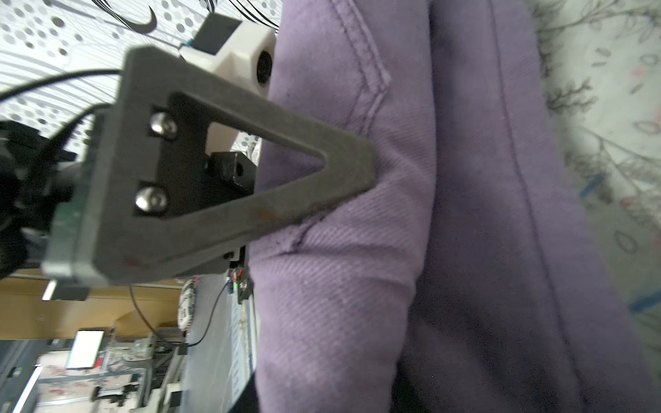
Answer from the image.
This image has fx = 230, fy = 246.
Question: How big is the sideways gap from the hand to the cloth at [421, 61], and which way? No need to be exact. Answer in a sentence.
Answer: Seen from the wrist camera, the cloth is offset from the fingertips by 4 cm right.

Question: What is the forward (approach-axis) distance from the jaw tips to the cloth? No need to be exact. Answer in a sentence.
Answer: Along the tool axis, the cloth sits beyond the tool tip by 4 cm.

